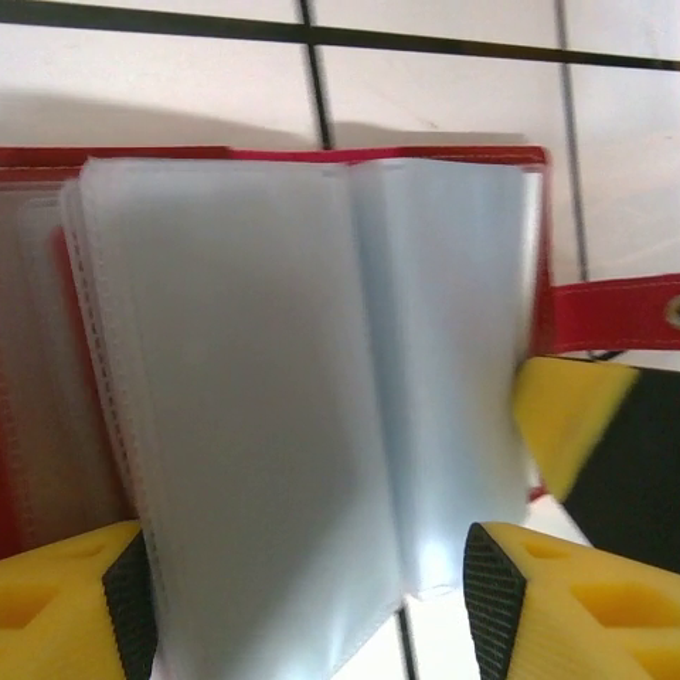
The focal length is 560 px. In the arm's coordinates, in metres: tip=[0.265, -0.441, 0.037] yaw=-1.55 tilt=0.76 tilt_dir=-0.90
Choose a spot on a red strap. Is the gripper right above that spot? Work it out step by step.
Red strap: pixel (643, 310)
Spot straight below the gripper: (279, 528)
Gap right in the picture ≈ 0.108 m
Gap up in the picture ≈ 0.041 m
Picture right, in the arm's axes = (cos(yaw), sin(yaw)) = (cos(-1.55), sin(-1.55)) = (0.021, -1.000)
Picture up, in the arm's axes = (-sin(yaw), cos(yaw)) = (1.000, 0.021)
Move = gap right · picture right + gap up · picture up = 0.108 · (0.021, -1.000) + 0.041 · (1.000, 0.021) = (0.043, -0.107) m
Goal = tip + move = (0.265, -0.441) + (0.043, -0.107) = (0.308, -0.548) m
Length of the move = √(0.043² + (-0.107)²) = 0.115 m
Lined up (within 0.02 m)? 0.115 ≥ 0.02, so no
